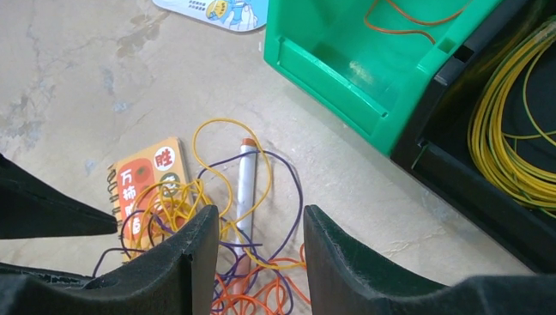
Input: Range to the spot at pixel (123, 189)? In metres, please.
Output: Around 0.337 m.
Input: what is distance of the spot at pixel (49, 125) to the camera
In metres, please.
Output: Somewhere near 0.416 m.
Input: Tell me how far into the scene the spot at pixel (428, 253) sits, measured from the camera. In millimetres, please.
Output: Close to 242 mm.
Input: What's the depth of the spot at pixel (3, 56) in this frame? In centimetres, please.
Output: Somewhere near 48.4 cm.
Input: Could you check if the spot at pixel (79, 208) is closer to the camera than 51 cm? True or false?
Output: True
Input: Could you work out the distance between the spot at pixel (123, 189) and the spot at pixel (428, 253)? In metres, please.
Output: Close to 0.261 m.
